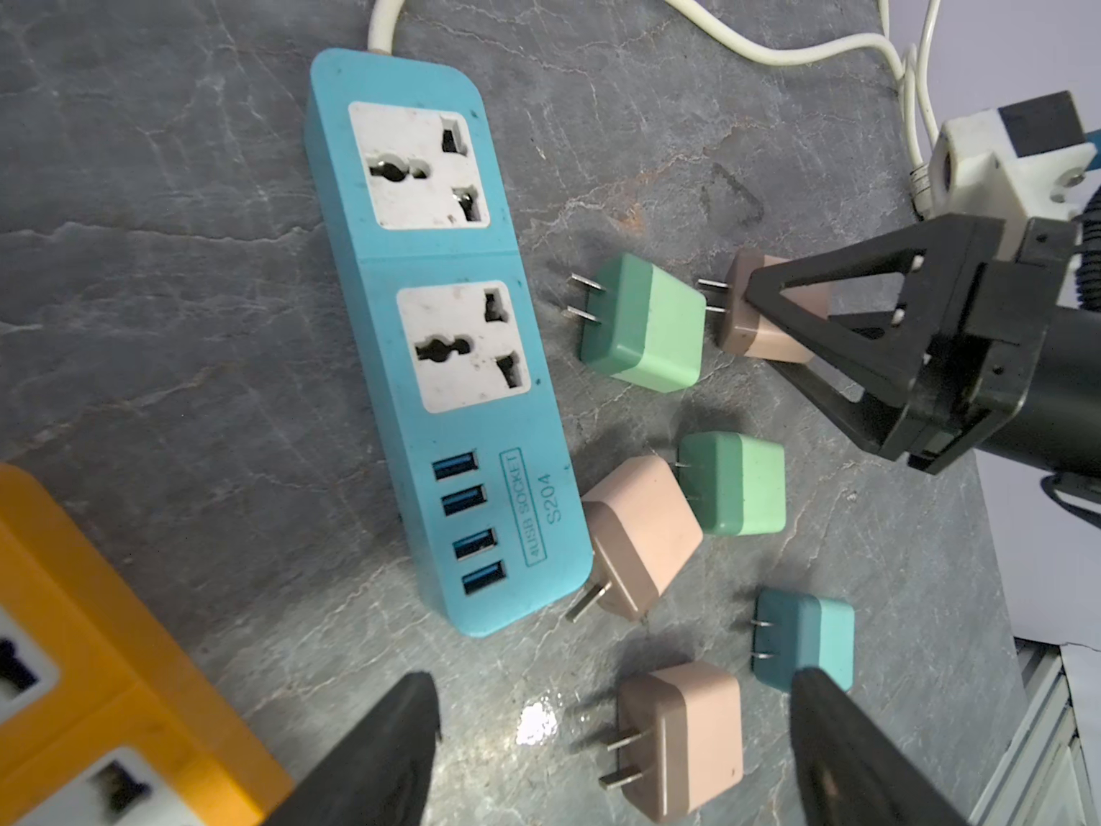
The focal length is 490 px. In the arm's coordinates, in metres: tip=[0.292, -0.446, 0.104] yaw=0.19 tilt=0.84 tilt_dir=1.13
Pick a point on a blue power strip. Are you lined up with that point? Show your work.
Blue power strip: pixel (396, 133)
Where the gripper would land if lowered straight down: (493, 644)
Offset right in the picture ~ -0.036 m
Offset up in the picture ~ 0.135 m
Picture right, in the arm's axes = (cos(yaw), sin(yaw)) = (cos(0.19), sin(0.19)) = (0.982, 0.189)
Picture up, in the arm's axes = (-sin(yaw), cos(yaw)) = (-0.189, 0.982)
Move = offset right * picture right + offset up * picture up = -0.036 * (0.982, 0.189) + 0.135 * (-0.189, 0.982) = (-0.061, 0.126) m
Goal = tip + move = (0.292, -0.446) + (-0.061, 0.126) = (0.231, -0.320) m
Length of the move = sqrt((-0.061)**2 + 0.126**2) = 0.140 m
Lined up (within 0.02 m)? 0.140 >= 0.02, so no
